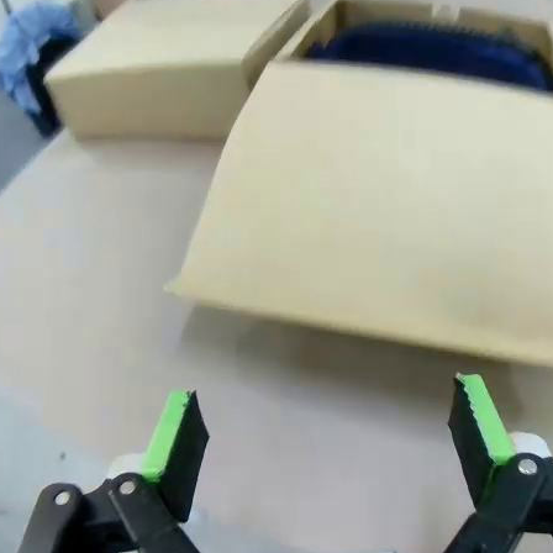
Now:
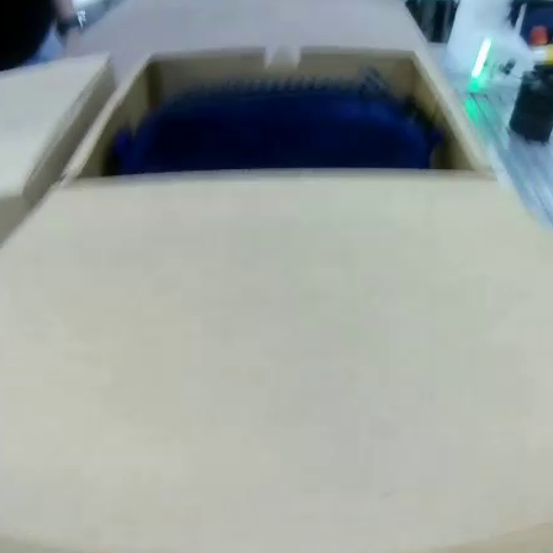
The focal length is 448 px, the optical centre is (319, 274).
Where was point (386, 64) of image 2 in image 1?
[525, 28]
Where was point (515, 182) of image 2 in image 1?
out of view
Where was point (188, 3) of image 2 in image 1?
out of view
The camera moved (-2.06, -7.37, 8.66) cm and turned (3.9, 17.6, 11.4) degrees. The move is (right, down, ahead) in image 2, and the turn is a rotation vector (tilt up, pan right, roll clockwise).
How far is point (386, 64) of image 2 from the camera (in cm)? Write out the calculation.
Same point in image 1: (525, 28)
Lens distortion: too large to triangulate
Depth ≈ 34.8 cm
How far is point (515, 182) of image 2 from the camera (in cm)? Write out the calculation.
Same point in image 1: out of view, so can't triangulate
Depth ≈ 61.0 cm
